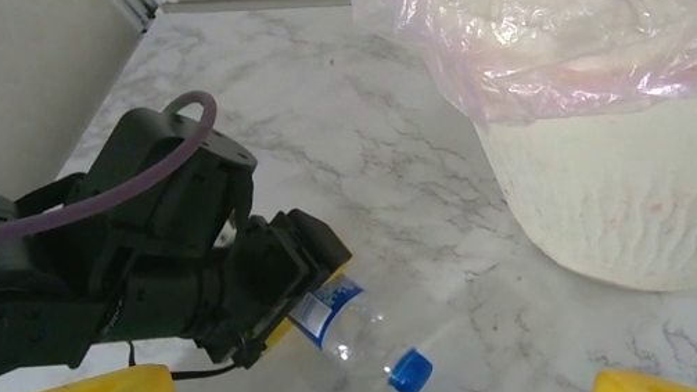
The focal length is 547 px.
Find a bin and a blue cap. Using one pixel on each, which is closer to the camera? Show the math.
Bin: pixel (657, 169), depth ≈ 23.8 cm
Blue cap: pixel (411, 372), depth ≈ 37.4 cm
Comparison: 23.8 < 37.4
Closer to the camera: bin
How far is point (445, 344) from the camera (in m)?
0.426
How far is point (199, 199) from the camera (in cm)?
27.1
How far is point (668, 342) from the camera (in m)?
0.376
